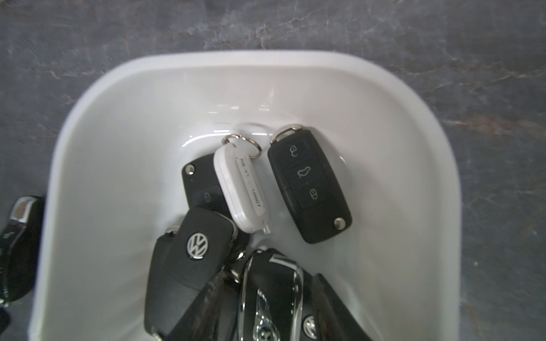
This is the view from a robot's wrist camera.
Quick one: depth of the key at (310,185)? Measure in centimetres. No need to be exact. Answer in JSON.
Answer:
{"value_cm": 11}
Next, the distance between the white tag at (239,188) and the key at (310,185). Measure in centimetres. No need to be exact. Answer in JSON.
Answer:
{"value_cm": 4}
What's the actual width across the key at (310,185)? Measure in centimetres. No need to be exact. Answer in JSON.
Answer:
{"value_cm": 3}
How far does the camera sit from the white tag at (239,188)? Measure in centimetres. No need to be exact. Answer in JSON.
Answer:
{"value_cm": 11}
